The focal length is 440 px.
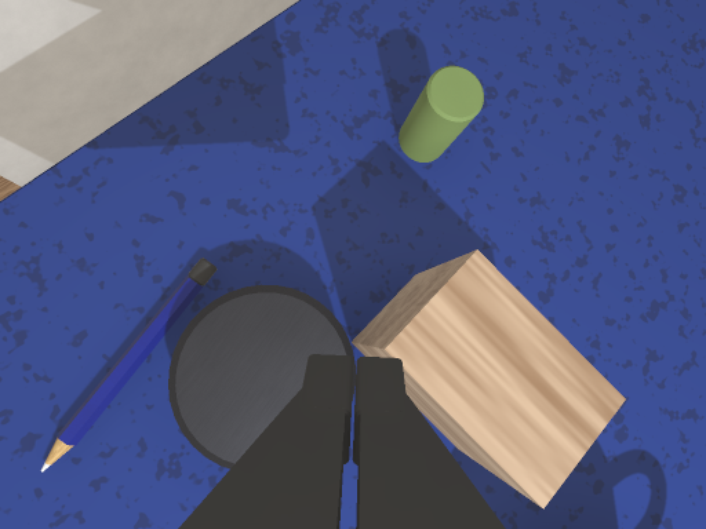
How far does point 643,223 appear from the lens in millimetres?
280

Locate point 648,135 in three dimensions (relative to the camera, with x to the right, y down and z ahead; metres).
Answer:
(0.195, -0.085, 0.290)

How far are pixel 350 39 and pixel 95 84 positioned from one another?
0.627 meters

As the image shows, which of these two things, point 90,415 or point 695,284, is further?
point 695,284

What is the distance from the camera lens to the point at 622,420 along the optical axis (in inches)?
10.19

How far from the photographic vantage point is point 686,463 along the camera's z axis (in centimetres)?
26.1

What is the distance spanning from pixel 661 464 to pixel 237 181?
29.6cm

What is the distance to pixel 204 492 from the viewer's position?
0.220 meters

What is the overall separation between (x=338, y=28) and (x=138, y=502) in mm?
282

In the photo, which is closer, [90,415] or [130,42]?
[90,415]

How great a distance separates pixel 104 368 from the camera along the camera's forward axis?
221mm

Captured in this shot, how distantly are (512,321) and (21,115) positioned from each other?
78.0 cm

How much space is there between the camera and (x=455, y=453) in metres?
0.241

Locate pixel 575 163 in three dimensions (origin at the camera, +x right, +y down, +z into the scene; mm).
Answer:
(141, -64, 279)

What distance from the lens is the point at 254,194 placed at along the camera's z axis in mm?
245

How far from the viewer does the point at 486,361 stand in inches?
6.51

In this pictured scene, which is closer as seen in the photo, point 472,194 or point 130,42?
point 472,194

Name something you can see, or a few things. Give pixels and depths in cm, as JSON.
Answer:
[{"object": "pencil", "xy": [130, 361], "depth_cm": 21.4}, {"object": "cylinder", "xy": [440, 113], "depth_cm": 20.8}, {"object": "can", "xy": [247, 365], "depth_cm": 19.8}, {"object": "block", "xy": [494, 374], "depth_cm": 16.5}]
